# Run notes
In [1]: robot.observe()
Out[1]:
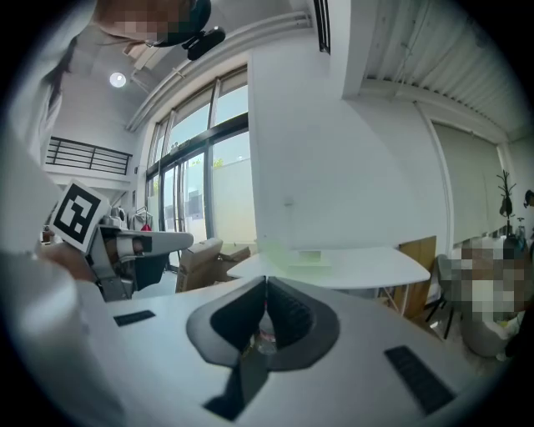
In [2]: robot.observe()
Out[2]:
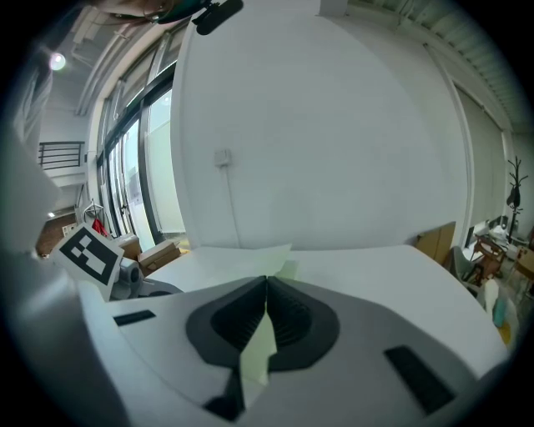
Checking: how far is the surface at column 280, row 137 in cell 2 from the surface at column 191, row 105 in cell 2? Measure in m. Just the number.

0.64

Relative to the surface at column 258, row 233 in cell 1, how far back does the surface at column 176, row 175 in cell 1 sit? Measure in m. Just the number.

0.92

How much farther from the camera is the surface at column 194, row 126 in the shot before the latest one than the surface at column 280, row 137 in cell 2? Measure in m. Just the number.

1.63

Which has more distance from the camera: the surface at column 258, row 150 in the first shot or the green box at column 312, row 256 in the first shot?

surface at column 258, row 150 in the first shot

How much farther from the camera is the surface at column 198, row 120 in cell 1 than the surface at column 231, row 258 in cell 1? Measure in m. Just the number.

1.05

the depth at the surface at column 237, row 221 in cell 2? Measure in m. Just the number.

0.68

